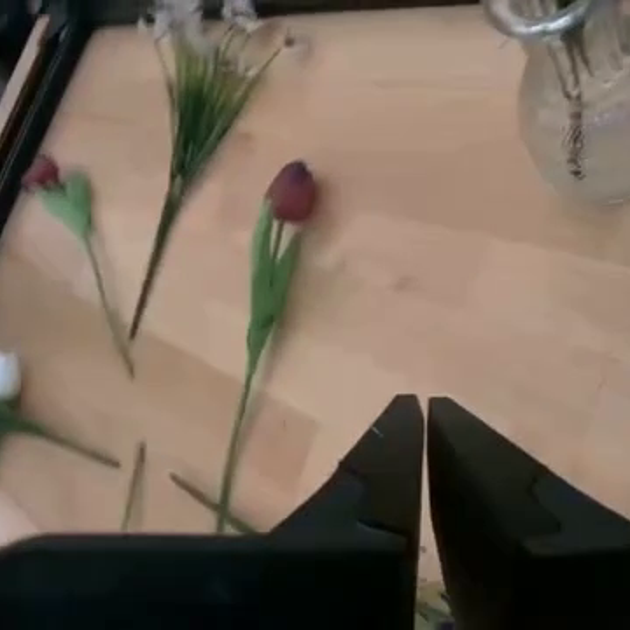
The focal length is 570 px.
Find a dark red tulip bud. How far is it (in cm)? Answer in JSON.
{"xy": [291, 193], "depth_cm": 38.6}
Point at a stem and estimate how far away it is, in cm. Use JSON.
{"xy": [100, 286], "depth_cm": 52.3}
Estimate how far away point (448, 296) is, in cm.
32.9
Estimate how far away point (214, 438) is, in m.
0.399
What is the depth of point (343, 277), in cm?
37.4
